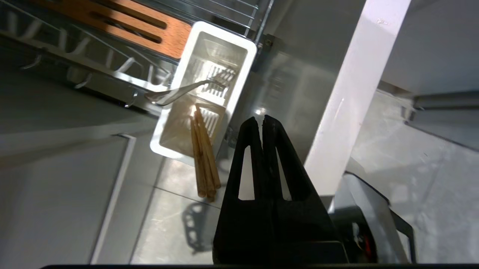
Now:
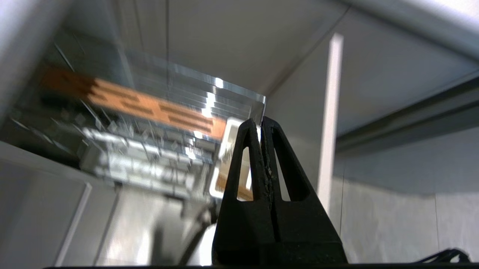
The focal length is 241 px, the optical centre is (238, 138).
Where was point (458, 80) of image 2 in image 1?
out of view
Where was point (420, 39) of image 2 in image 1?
out of view
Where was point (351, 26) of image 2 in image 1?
out of view
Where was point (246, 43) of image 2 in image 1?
out of view
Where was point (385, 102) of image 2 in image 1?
out of view
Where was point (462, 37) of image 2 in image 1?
out of view
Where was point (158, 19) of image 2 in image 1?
out of view
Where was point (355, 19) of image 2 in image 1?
out of view
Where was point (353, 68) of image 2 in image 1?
out of view
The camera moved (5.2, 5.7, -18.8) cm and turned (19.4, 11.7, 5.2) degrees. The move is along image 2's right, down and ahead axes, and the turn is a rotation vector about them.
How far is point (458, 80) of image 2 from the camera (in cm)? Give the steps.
Same point in image 1: out of view, so can't triangulate
Depth ≈ 54.1 cm
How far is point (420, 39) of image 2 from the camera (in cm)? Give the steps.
Same point in image 1: out of view, so can't triangulate
Depth ≈ 46.9 cm
